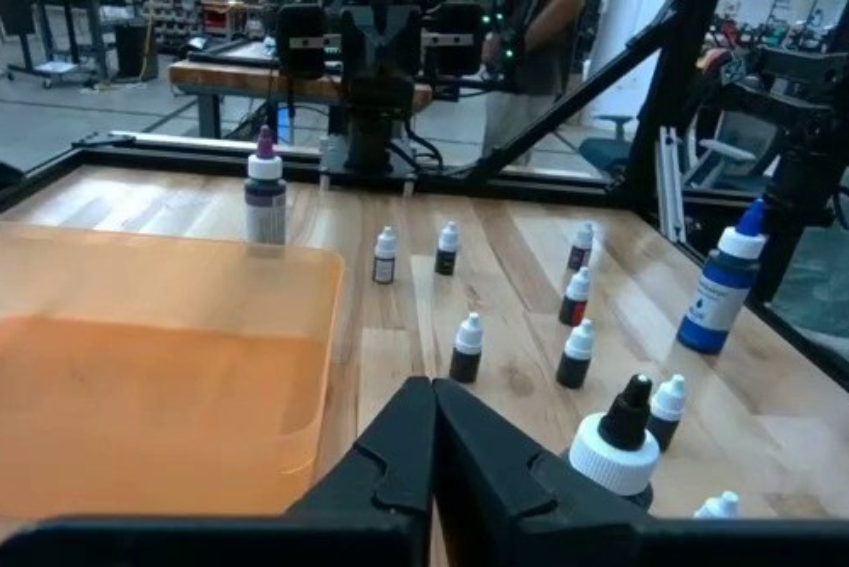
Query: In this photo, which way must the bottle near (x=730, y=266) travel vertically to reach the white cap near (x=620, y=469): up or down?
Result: down
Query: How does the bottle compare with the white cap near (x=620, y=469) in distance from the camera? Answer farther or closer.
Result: farther
